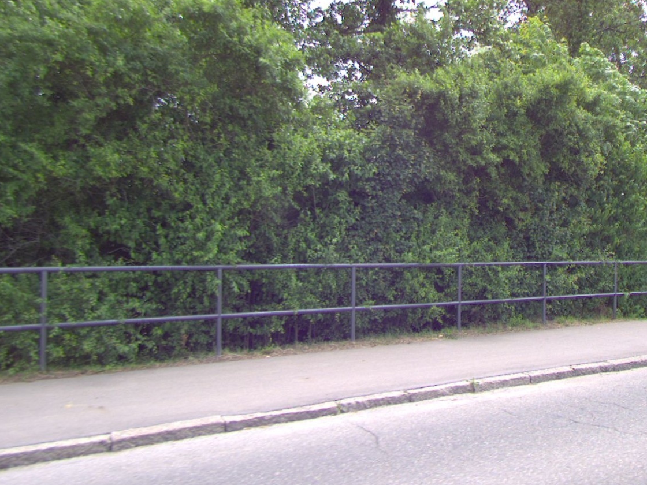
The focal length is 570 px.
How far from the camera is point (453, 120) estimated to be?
9253 mm

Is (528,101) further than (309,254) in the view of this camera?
Yes

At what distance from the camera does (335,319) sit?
8.73 m

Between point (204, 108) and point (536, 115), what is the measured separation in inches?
230

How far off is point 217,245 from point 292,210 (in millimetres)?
2038

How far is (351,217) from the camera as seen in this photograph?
28.7 ft

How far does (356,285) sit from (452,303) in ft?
6.43

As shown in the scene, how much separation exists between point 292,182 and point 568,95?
5460 mm

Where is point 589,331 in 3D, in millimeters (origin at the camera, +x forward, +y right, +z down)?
(8815, 4307, 1385)

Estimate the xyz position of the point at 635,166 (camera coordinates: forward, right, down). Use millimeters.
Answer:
(10946, 6377, -1494)

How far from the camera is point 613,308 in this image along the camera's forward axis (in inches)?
415

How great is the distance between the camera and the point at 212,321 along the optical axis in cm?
805

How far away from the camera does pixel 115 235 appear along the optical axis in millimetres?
7583

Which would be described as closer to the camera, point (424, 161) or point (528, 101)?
point (424, 161)

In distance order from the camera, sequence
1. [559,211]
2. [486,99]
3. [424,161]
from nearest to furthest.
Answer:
[424,161], [486,99], [559,211]

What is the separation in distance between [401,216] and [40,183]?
5129 mm

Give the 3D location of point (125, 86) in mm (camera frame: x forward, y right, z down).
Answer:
(7085, -2341, -1800)

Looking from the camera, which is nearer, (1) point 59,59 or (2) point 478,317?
(1) point 59,59

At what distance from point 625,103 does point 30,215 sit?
11.5m

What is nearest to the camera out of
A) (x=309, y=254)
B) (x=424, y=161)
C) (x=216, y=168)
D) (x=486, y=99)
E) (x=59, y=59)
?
(x=59, y=59)

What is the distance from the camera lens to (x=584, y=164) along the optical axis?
10.1 m

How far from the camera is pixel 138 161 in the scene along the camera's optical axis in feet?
24.0

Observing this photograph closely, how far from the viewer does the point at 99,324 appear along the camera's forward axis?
23.0 feet
